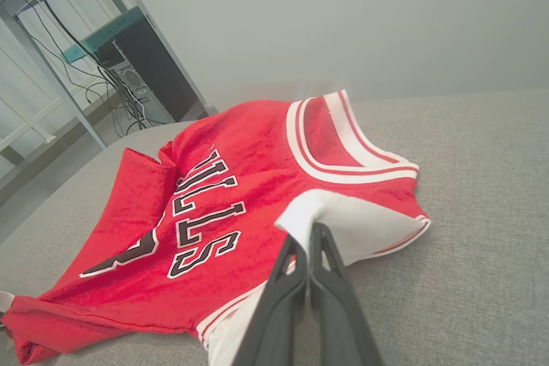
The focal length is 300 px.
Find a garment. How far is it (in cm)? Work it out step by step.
Position in the image: (172, 264)
Edges: (8, 330), (370, 143)
Apparent size = sqrt((370 - 8)**2 + (330 - 143)**2) = 407 px
Actual size ~ 35.6 cm
Depth = focal length * actual size / apparent size = 300 * 35.6 / 407 = 26.2 cm
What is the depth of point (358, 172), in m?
0.258
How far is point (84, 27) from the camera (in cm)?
152.2
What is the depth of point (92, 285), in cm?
26.2
